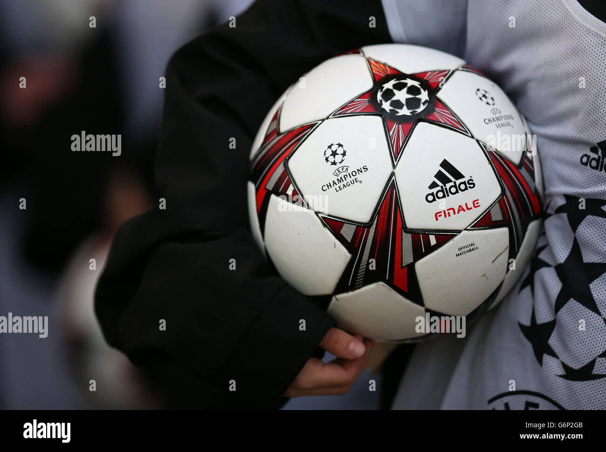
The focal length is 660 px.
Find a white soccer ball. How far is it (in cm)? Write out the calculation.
Location: (395, 189)
Opposite edges: (286, 92), (509, 289)
Span in the image = √((509 − 286)² + (289 − 92)²) = 298 px
Physical span ≈ 22.0 cm
Distance from the camera = focal length × physical span / span in the image = 660 × 22.0 / 298 = 48.7 cm
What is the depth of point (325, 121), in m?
0.49
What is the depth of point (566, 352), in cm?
49.1
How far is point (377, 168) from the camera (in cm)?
46.8
